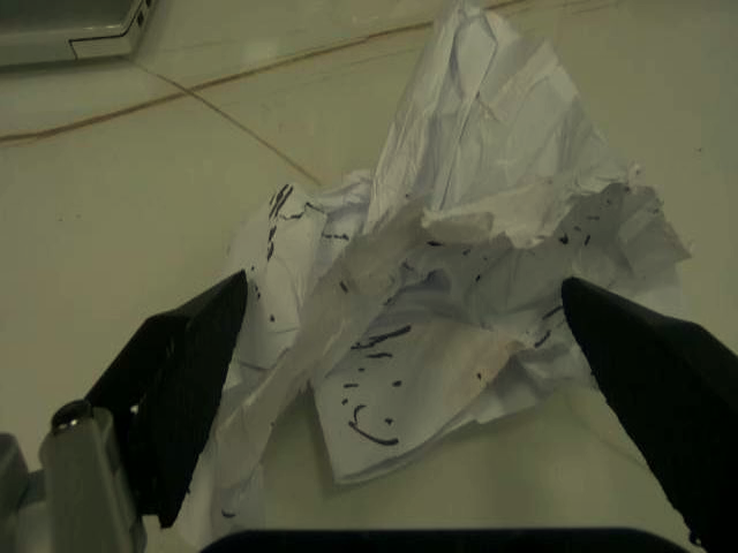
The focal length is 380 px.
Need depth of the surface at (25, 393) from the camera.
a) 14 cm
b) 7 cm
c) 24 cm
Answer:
a
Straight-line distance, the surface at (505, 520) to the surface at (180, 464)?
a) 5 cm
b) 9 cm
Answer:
b
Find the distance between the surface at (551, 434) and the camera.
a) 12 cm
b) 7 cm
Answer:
a
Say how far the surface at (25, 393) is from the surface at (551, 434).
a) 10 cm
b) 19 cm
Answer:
b
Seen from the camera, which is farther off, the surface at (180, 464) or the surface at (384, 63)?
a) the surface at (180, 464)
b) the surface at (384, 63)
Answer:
b
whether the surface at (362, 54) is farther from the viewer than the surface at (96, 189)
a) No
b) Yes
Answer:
b
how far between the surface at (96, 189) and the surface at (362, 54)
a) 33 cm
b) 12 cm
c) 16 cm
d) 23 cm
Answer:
c
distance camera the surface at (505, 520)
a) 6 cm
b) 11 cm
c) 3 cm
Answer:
b
